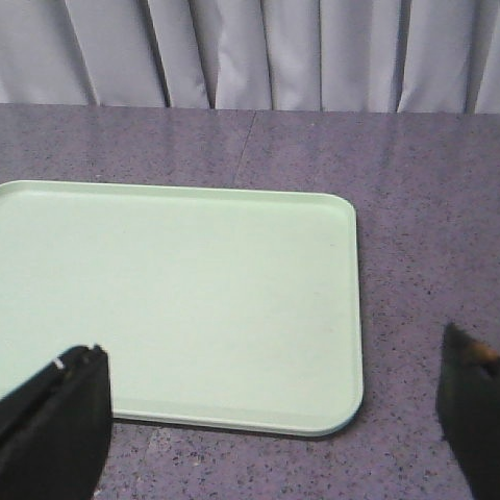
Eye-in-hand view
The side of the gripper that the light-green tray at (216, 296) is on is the left.
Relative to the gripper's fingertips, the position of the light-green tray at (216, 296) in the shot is higher.
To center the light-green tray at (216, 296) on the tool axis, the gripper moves 4.0 cm left and 11.7 cm down.
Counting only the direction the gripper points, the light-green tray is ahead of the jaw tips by 27.0 cm.
